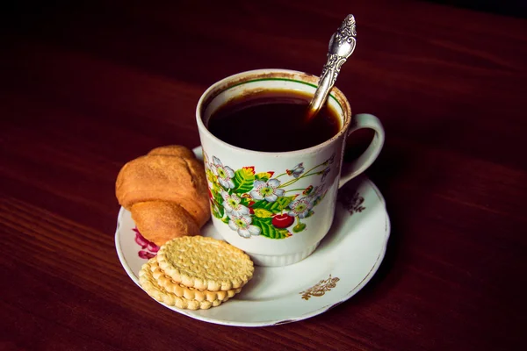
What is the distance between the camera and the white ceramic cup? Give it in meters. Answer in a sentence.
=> The estimated depth of the white ceramic cup from the camera is 0.380 m.
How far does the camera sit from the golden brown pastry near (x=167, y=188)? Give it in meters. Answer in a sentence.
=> The golden brown pastry near (x=167, y=188) appears at a camera distance of 0.424 m.
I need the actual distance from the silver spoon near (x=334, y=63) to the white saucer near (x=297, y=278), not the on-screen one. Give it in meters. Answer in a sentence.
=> The estimated distance from the white saucer near (x=297, y=278) to the silver spoon near (x=334, y=63) is 0.113 m.
